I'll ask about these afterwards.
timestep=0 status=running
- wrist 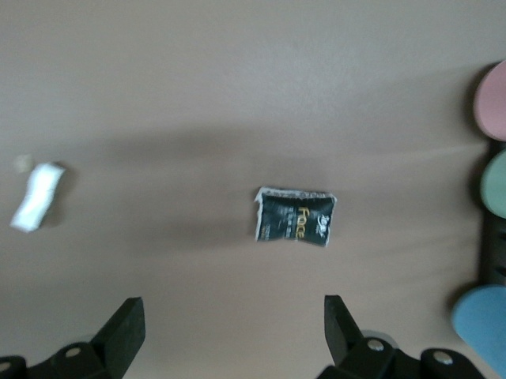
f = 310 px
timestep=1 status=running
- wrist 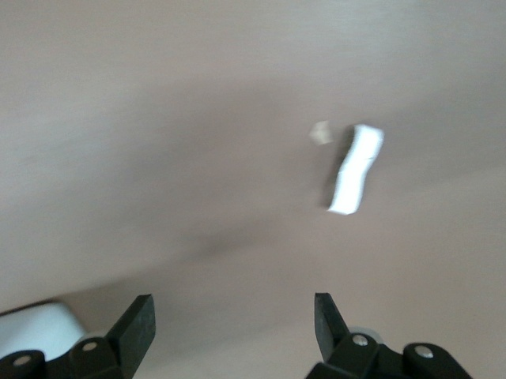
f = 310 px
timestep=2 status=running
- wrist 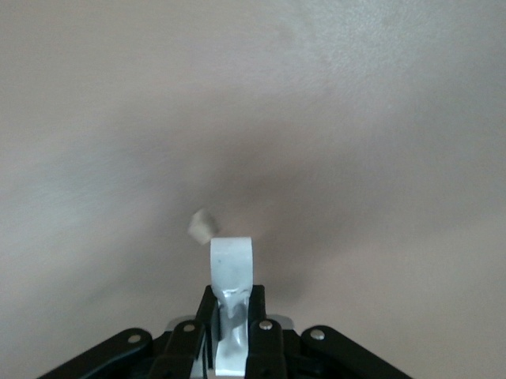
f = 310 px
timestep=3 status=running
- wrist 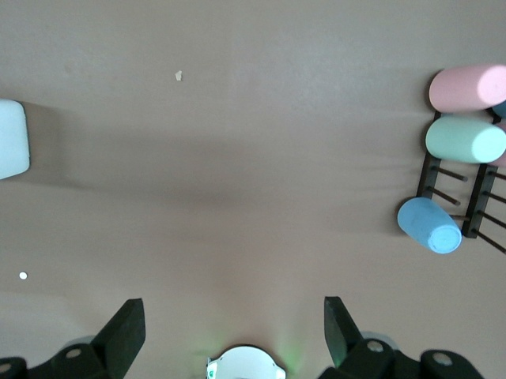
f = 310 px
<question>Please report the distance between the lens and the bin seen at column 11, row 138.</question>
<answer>In camera coordinates, the bin seen at column 11, row 138 has a depth of 56 cm.</answer>
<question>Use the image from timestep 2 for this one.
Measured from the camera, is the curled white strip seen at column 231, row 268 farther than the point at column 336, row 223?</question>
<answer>no</answer>
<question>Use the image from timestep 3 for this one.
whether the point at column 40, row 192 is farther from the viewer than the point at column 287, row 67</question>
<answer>yes</answer>
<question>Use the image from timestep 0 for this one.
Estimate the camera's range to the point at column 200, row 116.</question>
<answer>In camera coordinates, the point at column 200, row 116 has a depth of 31 cm.</answer>
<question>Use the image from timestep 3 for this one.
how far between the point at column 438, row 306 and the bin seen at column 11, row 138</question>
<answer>A string stretched from the point at column 438, row 306 to the bin seen at column 11, row 138 would measure 93 cm.</answer>
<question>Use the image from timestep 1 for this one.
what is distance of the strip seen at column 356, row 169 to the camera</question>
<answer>In camera coordinates, the strip seen at column 356, row 169 has a depth of 25 cm.</answer>
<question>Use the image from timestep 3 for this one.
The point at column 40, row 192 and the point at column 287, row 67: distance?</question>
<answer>Measured point to point, the point at column 40, row 192 and the point at column 287, row 67 are 56 cm apart.</answer>
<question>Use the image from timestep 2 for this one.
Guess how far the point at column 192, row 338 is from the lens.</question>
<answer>The point at column 192, row 338 lies at roughly 11 cm from the camera.</answer>
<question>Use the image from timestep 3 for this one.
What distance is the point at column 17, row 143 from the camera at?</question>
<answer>From the lens, the point at column 17, row 143 is about 57 cm away.</answer>
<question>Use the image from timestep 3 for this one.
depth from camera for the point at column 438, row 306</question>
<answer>The point at column 438, row 306 sits 67 cm from the camera.</answer>
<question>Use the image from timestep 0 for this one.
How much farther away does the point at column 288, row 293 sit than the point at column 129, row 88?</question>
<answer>The point at column 288, row 293 is farther from the camera than the point at column 129, row 88 by 6 cm.</answer>
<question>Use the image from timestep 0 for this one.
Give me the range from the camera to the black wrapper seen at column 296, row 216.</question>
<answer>From the lens, the black wrapper seen at column 296, row 216 is about 32 cm away.</answer>
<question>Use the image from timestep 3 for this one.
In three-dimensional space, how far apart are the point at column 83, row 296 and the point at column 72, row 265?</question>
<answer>Taking depth into account, the point at column 83, row 296 and the point at column 72, row 265 are 8 cm apart.</answer>
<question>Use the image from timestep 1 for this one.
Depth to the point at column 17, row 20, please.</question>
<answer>The range from the camera to the point at column 17, row 20 is 23 cm.</answer>
